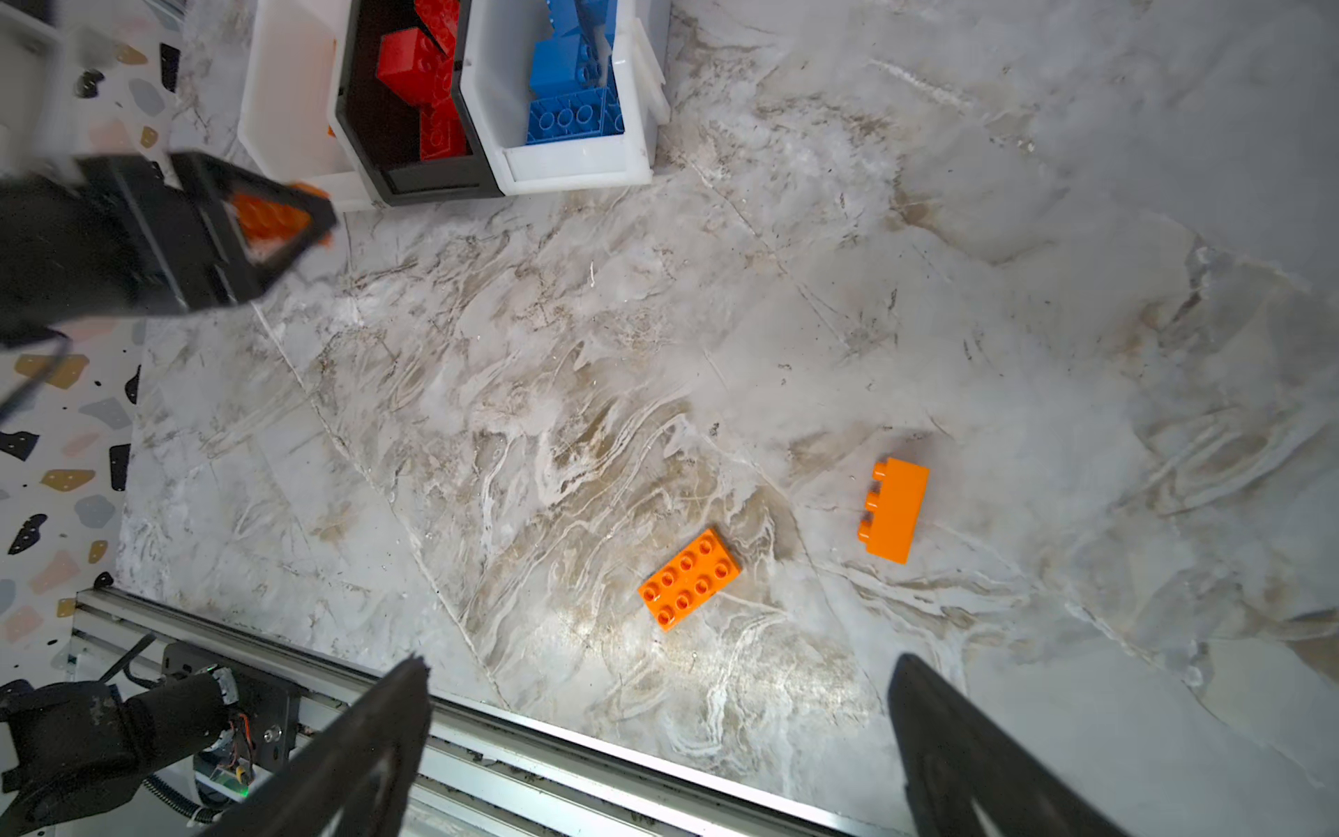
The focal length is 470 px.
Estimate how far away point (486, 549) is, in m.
0.364
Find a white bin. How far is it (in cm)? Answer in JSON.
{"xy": [495, 30], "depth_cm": 31.3}
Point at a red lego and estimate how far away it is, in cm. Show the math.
Position in the image: (411, 59)
Edge pixels: (391, 88), (432, 41)
Apparent size = √((432 − 391)² + (88 − 41)²) = 62 px
True size ≈ 4.7 cm
Distance = focal length × true size / apparent size = 470 × 4.7 / 62 = 35.6 cm
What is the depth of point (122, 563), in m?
0.548
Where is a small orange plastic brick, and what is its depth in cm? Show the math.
Position in the image: (694, 577)
Edge pixels: (650, 610), (726, 549)
Apparent size = √((726 − 650)² + (610 − 549)²) = 97 px
True size ≈ 6.3 cm
Distance = focal length × true size / apparent size = 470 × 6.3 / 97 = 30.5 cm
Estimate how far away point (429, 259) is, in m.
0.413
